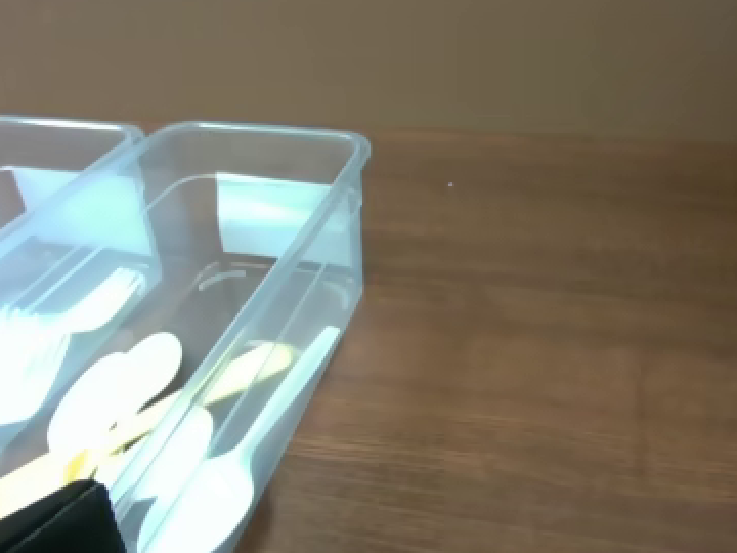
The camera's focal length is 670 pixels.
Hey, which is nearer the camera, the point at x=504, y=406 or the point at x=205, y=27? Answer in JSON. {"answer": "point at x=504, y=406"}
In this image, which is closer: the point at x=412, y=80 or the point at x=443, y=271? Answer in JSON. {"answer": "point at x=443, y=271"}
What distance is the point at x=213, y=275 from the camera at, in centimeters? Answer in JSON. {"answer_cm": 44.5}
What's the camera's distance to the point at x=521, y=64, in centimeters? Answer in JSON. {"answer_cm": 56.2}
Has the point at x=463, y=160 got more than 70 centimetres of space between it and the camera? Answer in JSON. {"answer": false}
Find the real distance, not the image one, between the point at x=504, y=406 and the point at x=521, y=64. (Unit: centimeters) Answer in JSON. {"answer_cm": 34.4}
